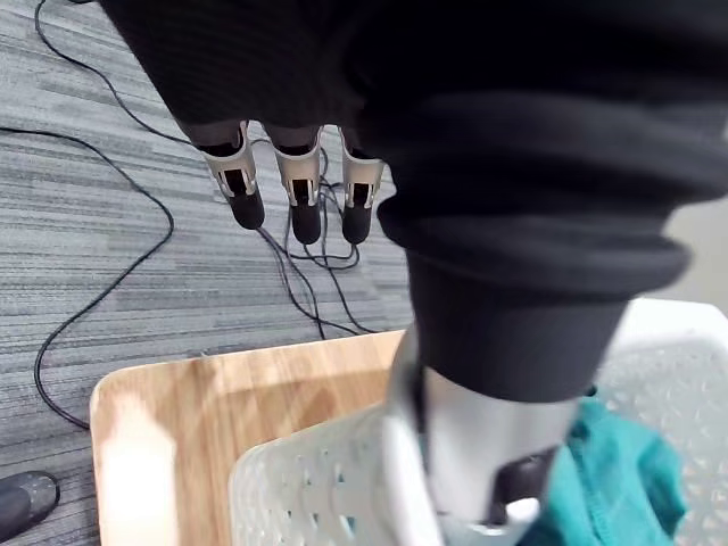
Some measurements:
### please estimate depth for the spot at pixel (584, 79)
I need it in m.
0.041 m or so.

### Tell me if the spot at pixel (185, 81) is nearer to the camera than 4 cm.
Nope.

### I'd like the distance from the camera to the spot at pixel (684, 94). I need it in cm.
Somewhere near 4.0 cm.

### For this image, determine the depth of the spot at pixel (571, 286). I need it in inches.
Around 1.6 in.

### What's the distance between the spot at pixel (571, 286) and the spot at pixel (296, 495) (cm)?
Roughly 7.0 cm.

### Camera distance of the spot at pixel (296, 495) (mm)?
75 mm, roughly.

